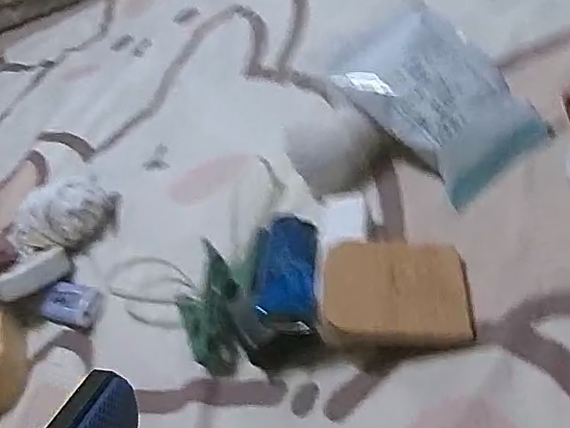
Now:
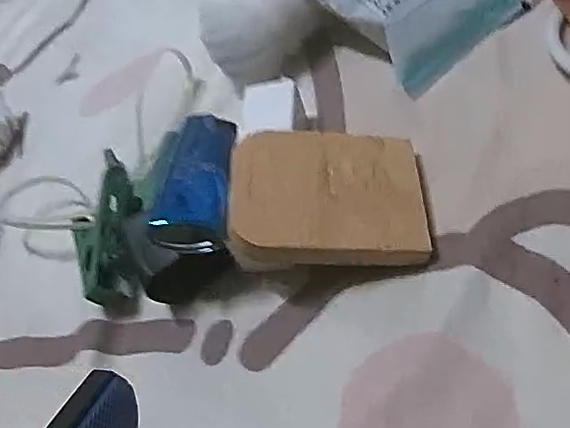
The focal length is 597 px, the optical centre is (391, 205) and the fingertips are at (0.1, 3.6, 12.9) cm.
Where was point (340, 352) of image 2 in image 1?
[401, 408]
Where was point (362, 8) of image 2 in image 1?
[419, 135]
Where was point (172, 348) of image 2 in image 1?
[267, 403]
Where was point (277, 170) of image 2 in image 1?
[356, 272]
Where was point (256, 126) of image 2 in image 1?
[337, 235]
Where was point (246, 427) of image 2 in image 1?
out of view
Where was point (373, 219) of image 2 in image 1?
[428, 311]
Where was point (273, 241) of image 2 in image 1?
[355, 327]
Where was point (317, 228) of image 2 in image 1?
[387, 317]
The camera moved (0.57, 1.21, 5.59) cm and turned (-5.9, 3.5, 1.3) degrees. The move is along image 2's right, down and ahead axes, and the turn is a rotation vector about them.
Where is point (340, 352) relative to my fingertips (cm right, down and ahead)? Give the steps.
In image 1: (401, 408)
Lens distortion: small
Without the rotation = (401, 408) rotated by (5.9, -3.5, -1.3) degrees = (369, 342)
Parallax in x = 369 - 340 = 29 px
Pixels from centre = 369 - 391 = -22 px
Depth = (focal length · move right - pixels from centre · move ahead) / parallax = (597 · 0.57 - (-22) · 5.59) / 29 = (340.29 - (-122.98)) / 29 = 463.27 / 29 = 16.0 cm
Right of the camera = (x - centre x) · depth / focal length = (340 - 391) · 16.0 / 597 = -1.4 cm
Down from the camera = (y - centre y) · depth / focal length = (352 - 205) · 16.0 / 597 = 3.9 cm
From the fingertips = (right, down, depth) - fingertips = (-1.4, 3.9, 16.0) - (0.1, 3.6, 12.9) = (-1.5, 0.3, 3.1) cm
If I closed now, would that point be between the fingertips? no
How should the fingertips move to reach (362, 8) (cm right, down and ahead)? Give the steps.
In image 1: (419, 135)
Lens distortion: too large to triangulate
Depth ≈ 20.5 cm
Right of the camera ≈ -1.0 cm
Down from the camera ≈ -7.1 cm
From the fingertips = (right, down, depth) - fingertips = (-1.0, -7.1, 20.5) - (0.1, 3.6, 12.9) = (-1.1, -10.7, 7.6) cm
If I closed now, would that point be between the fingertips? no
